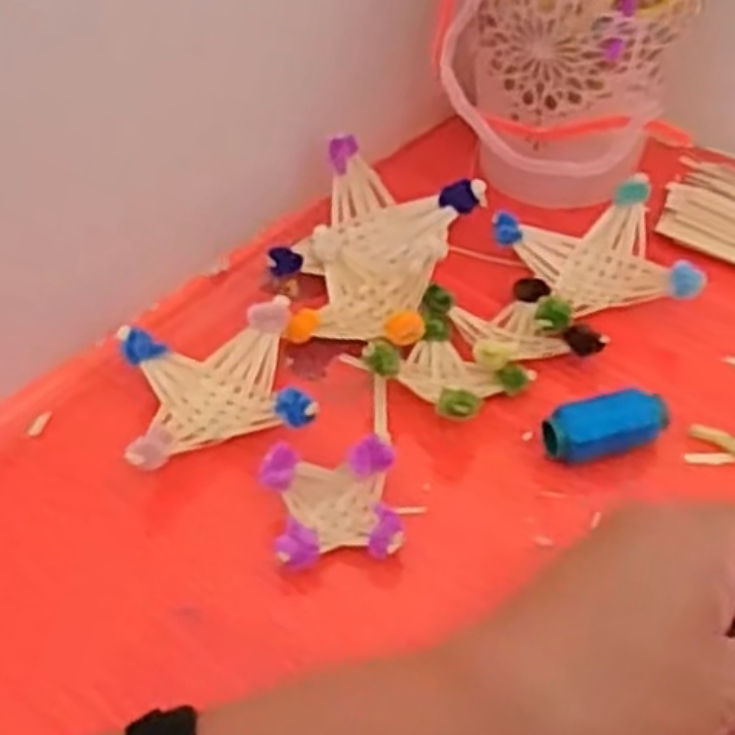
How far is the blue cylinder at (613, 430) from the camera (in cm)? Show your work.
Edges: (542, 441), (669, 409)
Actual size ≈ 5.9 cm
Size in pixels = √((669 - 542)² + (441 - 409)²) = 131 px
Focal length ≈ 1040 px
Distance from the camera = focal length · actual size / size in pixels = 1040 · 5.9 / 131 = 46.8 cm
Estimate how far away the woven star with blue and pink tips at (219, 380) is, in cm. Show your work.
Edges: (125, 448), (316, 410)
Actual size ≈ 9.2 cm
Size in pixels = √((316 - 125)² + (448 - 410)²) = 195 px
Distance from the camera = focal length · actual size / size in pixels = 1040 · 9.2 / 195 = 49.1 cm
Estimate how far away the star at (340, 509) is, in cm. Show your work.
Edges: (259, 475), (394, 457)
Actual size ≈ 5.8 cm
Size in pixels = √((394 - 259)² + (475 - 457)²) = 136 px
Distance from the camera = focal length · actual size / size in pixels = 1040 · 5.8 / 136 = 44.4 cm
